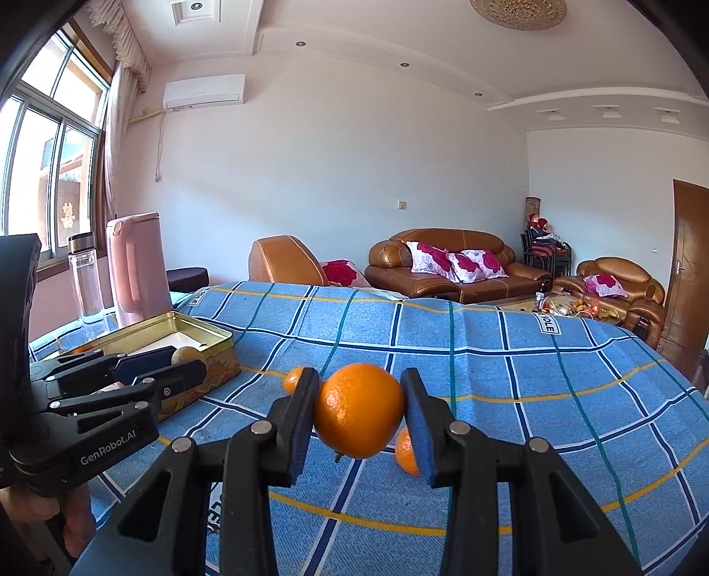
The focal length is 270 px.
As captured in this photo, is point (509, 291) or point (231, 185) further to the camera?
point (509, 291)

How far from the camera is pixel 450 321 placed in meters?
0.363

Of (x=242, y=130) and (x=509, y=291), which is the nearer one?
(x=242, y=130)

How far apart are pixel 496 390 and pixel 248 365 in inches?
12.24

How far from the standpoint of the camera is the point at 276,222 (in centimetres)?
240.4

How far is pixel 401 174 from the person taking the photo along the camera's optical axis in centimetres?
272.8

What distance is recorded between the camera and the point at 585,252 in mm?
2815

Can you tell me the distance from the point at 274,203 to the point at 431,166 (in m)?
1.864

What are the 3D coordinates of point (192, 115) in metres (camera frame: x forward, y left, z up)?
(1.712, 1.543, 1.767)

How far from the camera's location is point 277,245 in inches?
57.47

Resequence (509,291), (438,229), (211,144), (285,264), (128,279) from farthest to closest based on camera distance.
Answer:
(438,229)
(509,291)
(211,144)
(285,264)
(128,279)

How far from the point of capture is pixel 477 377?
29.4 cm

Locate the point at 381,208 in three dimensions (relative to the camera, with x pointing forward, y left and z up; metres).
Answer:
(2.757, -0.254, 1.022)

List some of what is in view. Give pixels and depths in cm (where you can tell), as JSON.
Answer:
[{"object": "pink jug", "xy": [136, 266], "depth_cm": 36.7}, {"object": "clear bottle", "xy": [87, 280]}]

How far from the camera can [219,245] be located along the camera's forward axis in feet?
7.374

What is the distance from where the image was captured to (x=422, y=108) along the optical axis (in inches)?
101.07

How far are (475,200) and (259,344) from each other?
360.6 centimetres

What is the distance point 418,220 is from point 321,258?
3.935ft
